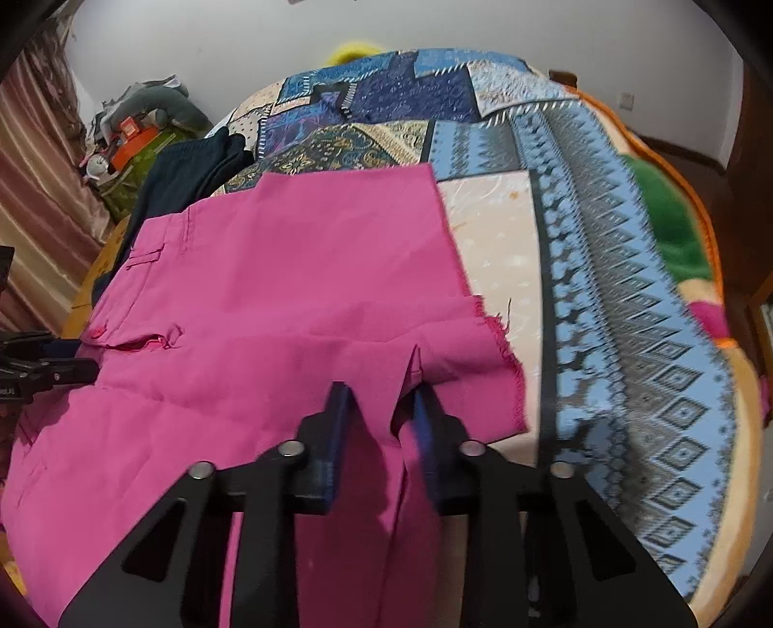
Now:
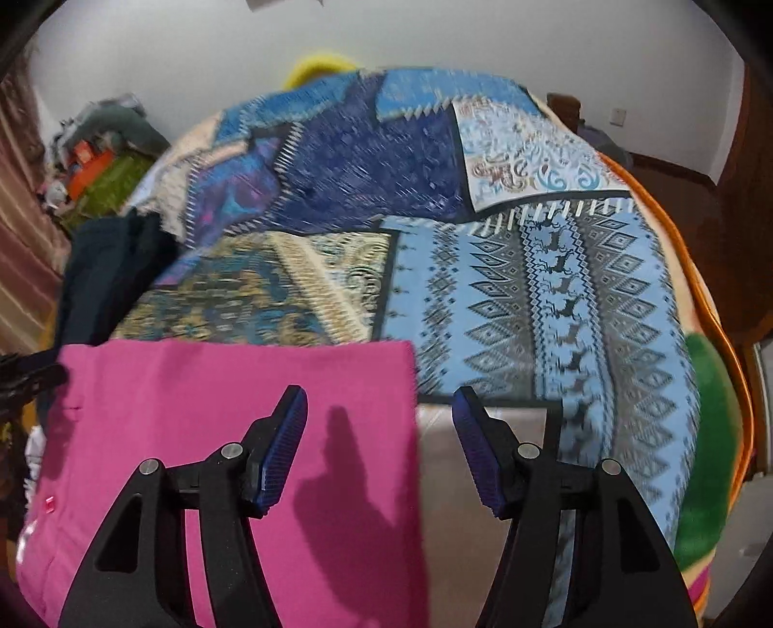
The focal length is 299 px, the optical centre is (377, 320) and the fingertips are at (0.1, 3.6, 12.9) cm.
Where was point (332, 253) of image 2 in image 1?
[395, 127]
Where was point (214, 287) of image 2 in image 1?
[316, 144]
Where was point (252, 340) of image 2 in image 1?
[344, 164]
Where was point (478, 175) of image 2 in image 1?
[483, 99]
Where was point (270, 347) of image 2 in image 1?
[358, 164]
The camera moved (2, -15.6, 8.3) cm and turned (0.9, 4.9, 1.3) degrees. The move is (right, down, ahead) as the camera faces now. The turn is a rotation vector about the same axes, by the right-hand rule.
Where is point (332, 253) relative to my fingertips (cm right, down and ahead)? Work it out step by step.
Match in image 1: (395, 127)
Lens distortion: too large to triangulate
Depth ~ 18.8 cm
Right of the camera ~ -3.0 cm
Down from the camera ~ -4.3 cm
Offset = (right, down, depth) - fingertips = (-3.0, -4.3, 18.8) - (0.1, 3.6, 12.9) = (-3.1, -7.9, 5.9) cm
If I closed now, would that point be between the fingertips? no
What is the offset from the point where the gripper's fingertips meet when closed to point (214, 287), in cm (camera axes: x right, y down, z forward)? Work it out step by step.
Match in image 1: (316, 144)
Lens distortion: too large to triangulate
Depth ~ 18.4 cm
Right of the camera ~ -11.3 cm
Down from the camera ~ -2.3 cm
Offset = (right, down, depth) - fingertips = (-11.3, -2.3, 18.4) - (0.1, 3.6, 12.9) = (-11.4, -5.9, 5.5) cm
If I closed now, would that point be between the fingertips? no
